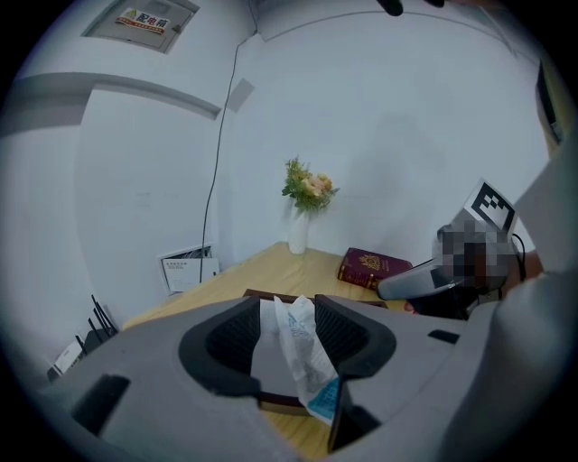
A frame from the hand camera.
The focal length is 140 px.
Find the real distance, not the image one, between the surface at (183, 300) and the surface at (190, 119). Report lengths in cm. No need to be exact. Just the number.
80
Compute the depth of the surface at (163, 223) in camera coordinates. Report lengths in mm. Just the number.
503
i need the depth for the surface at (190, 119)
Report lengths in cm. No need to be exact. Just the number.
48
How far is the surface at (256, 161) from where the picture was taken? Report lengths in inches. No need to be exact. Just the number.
25
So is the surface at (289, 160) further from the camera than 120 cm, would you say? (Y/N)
N
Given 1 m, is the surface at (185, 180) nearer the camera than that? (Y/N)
Y
